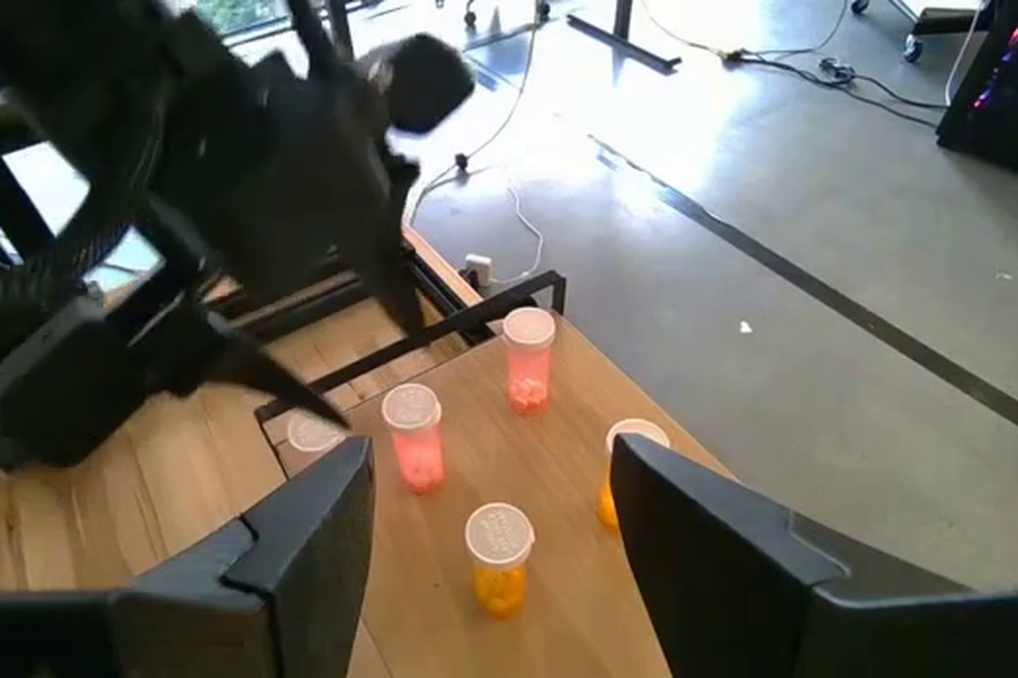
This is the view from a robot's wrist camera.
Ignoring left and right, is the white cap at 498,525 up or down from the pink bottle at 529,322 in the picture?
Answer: down
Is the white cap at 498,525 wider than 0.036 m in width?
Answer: no
